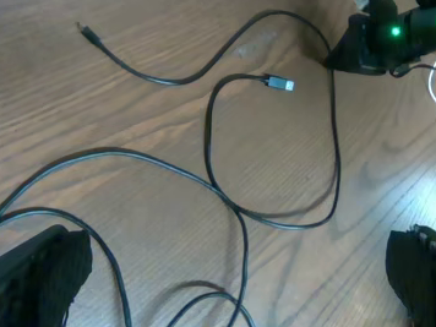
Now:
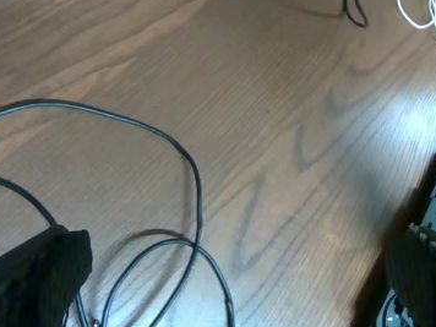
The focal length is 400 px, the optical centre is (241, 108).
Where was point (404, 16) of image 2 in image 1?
[434, 100]
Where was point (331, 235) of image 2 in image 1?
[360, 307]
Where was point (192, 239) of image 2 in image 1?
[235, 293]
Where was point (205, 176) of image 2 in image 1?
[250, 233]
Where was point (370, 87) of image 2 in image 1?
[401, 164]
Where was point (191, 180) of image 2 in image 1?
[237, 236]
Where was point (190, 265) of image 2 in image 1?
[233, 319]
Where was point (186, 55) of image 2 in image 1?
[240, 120]
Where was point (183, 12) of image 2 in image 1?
[240, 82]
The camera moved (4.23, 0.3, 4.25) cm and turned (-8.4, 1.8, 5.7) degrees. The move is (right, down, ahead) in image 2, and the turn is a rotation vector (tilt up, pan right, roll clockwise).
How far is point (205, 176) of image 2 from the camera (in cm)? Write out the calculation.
Same point in image 1: (250, 233)
Lens distortion: small
Corrected for the turn = (250, 233) rotated by (8.4, -1.8, -5.7) degrees = (246, 170)
Parallax in x = 246 - 205 = 41 px
Pixels from centre = 246 - 241 = 5 px
Depth = (focal length * move right - pixels from centre * move ahead) / parallax = (400 * 4.23 - 5 * 4.25) / 41 = (1692 - 21.25) / 41 = 1670.75 / 41 = 40.8 cm
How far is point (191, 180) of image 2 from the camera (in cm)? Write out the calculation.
Same point in image 1: (237, 236)
Lens distortion: small
Corrected for the turn = (237, 236) rotated by (8.4, -1.8, -5.7) degrees = (234, 174)
Parallax in x = 234 - 191 = 43 px
Pixels from centre = 234 - 241 = -7 px
Depth = (focal length * move right - pixels from centre * move ahead) / parallax = (400 * 4.23 - (-7) * 4.25) / 43 = (1692 - (-29.75)) / 43 = 1721.75 / 43 = 40.0 cm
